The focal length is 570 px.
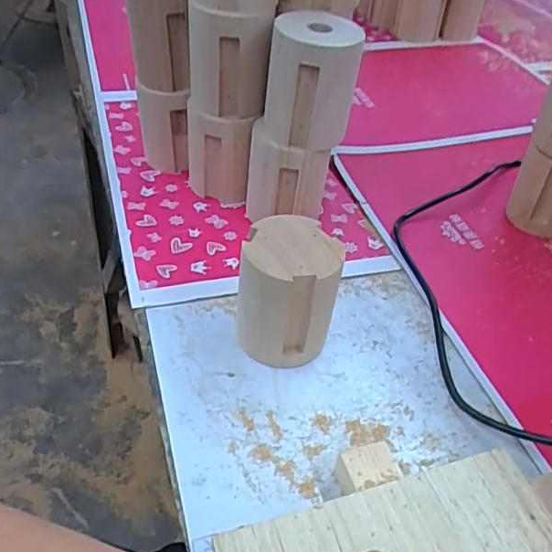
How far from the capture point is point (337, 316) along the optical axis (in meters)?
0.522

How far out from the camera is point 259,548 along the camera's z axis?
33.7 centimetres

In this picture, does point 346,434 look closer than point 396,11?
Yes

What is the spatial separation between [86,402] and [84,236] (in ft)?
1.838

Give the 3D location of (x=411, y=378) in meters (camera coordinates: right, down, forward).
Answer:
(0.114, 0.087, 0.480)

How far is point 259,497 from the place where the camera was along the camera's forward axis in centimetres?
39.2

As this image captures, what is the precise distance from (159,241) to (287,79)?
0.201 meters

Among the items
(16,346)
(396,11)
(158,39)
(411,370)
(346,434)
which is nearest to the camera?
(346,434)

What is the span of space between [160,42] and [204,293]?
317 mm

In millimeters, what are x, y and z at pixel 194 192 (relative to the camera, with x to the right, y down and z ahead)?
(-92, -94, 643)

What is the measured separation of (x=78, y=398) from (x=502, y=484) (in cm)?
103.0

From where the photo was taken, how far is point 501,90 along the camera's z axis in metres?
0.932

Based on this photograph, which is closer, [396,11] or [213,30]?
[213,30]

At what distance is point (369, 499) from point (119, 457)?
2.962 ft

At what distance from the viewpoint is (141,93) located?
0.637 meters

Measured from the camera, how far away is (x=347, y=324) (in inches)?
20.33

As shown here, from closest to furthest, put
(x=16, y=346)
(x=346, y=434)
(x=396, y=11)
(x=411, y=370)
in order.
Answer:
1. (x=346, y=434)
2. (x=411, y=370)
3. (x=396, y=11)
4. (x=16, y=346)

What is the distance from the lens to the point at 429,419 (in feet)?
1.483

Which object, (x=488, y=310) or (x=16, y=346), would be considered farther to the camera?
(x=16, y=346)

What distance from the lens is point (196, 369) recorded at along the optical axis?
1.538 ft

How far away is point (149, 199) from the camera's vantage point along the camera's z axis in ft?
2.094

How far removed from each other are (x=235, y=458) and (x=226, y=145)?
324 millimetres

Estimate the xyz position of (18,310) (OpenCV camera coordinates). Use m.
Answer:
(-0.628, 0.084, 1.404)
